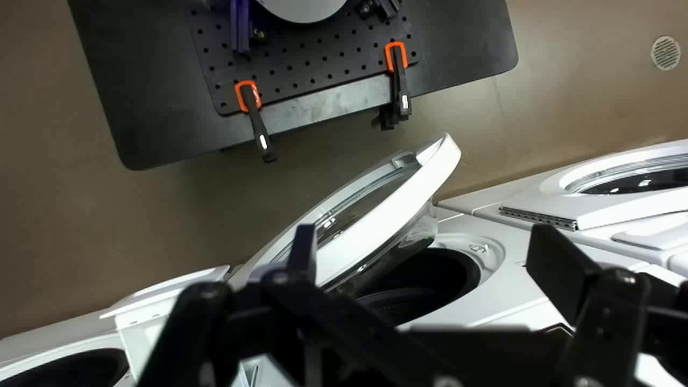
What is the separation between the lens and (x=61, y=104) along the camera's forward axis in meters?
1.12

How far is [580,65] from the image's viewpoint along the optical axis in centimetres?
133.4

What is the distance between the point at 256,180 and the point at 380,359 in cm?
118.1

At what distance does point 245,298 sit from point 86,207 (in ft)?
4.16

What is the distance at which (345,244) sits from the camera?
0.56m

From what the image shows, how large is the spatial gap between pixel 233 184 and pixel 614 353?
120.1 centimetres

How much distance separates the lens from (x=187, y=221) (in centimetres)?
119.4

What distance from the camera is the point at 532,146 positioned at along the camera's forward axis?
1336 mm

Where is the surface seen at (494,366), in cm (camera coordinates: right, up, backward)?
(3.1, -3.7, -8.4)

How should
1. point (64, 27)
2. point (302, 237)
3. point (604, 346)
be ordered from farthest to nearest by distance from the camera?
1. point (64, 27)
2. point (302, 237)
3. point (604, 346)

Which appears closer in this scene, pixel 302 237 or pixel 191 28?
pixel 302 237

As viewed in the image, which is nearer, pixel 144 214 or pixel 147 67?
pixel 147 67

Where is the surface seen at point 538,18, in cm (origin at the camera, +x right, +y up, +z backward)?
(63.2, 58.4, -130.4)

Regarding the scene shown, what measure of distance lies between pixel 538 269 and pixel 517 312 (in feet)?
1.30

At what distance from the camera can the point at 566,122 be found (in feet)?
4.41

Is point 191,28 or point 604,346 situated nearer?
point 604,346

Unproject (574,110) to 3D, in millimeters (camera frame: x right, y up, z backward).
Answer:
(774, 285, -1344)

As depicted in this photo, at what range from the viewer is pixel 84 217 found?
3.773 ft

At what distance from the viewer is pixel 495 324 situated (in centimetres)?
48.9

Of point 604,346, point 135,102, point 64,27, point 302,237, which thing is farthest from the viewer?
point 64,27

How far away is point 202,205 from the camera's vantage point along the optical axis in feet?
3.93

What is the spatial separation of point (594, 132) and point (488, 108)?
39.0 cm
